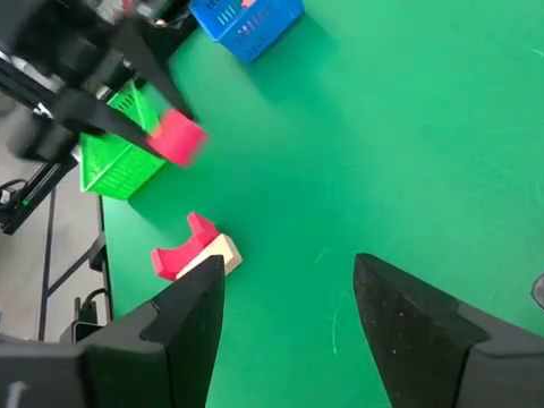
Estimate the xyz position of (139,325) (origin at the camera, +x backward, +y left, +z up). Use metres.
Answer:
(-0.062, 0.023, -0.021)

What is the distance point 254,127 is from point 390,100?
14.6cm

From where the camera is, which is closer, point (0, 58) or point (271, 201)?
point (271, 201)

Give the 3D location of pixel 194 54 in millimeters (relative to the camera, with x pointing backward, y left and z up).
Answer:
(-558, 120, 229)

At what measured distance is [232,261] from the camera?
0.313 metres

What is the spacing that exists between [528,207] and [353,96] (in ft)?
0.552

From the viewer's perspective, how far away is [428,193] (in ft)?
0.822

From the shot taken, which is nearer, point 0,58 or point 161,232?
point 161,232

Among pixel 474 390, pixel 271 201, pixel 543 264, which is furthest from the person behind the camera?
pixel 271 201

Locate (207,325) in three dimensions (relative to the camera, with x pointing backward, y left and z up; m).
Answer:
(-0.080, 0.014, -0.027)

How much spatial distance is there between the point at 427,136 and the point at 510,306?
12.6cm

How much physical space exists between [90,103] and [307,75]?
214 millimetres

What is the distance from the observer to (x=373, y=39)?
1.136 ft

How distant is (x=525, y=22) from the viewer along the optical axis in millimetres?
264

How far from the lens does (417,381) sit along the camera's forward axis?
2.89 inches

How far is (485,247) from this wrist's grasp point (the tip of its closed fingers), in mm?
160

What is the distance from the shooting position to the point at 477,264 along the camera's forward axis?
215 mm

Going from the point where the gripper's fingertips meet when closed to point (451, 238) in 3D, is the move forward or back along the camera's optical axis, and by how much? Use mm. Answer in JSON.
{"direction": "forward", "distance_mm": 120}

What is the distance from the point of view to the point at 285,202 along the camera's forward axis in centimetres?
32.3

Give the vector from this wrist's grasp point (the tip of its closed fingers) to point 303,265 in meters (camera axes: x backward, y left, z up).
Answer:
(-0.174, -0.019, -0.028)

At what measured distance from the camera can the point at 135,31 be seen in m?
0.255

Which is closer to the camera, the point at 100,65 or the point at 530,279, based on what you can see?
the point at 530,279

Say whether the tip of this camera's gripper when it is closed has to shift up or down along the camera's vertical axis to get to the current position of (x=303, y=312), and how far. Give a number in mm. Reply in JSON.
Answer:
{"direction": "down", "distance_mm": 59}

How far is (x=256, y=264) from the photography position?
0.310 metres

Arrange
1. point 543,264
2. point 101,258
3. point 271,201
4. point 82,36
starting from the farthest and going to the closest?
point 101,258, point 271,201, point 82,36, point 543,264

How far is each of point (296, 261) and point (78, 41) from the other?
228 millimetres

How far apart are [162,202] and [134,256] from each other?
0.071 metres
